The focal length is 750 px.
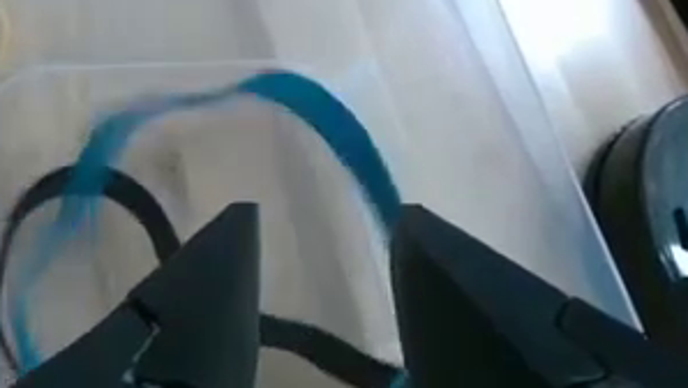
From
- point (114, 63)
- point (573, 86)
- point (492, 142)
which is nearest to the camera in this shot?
point (114, 63)

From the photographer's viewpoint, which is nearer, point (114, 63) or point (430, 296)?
point (430, 296)

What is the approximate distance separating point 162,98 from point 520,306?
0.603ft

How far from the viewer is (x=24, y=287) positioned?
196 mm

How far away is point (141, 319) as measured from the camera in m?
0.069

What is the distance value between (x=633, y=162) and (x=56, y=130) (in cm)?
20.4

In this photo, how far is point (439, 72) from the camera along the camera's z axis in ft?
0.982

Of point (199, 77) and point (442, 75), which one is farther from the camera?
point (442, 75)

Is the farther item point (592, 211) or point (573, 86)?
point (573, 86)

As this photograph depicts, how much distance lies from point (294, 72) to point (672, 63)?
0.656 feet

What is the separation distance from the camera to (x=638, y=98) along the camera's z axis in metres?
0.346

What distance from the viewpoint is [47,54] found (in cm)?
22.8

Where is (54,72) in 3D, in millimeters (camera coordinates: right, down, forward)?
(-91, -38, 227)

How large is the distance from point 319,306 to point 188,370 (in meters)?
0.176

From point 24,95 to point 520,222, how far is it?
17.9cm

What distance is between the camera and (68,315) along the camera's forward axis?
200 millimetres

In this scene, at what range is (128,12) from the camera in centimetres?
24.7

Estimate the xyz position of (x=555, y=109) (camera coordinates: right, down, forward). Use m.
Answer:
(0.087, -0.036, 0.319)

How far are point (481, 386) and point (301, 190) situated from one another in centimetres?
17.2

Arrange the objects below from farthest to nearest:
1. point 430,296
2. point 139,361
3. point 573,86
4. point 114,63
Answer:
point 573,86
point 114,63
point 430,296
point 139,361

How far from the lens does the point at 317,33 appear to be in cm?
28.0

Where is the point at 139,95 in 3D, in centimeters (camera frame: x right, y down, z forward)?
(-6.6, -3.2, 23.7)

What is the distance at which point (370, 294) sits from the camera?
9.66 inches
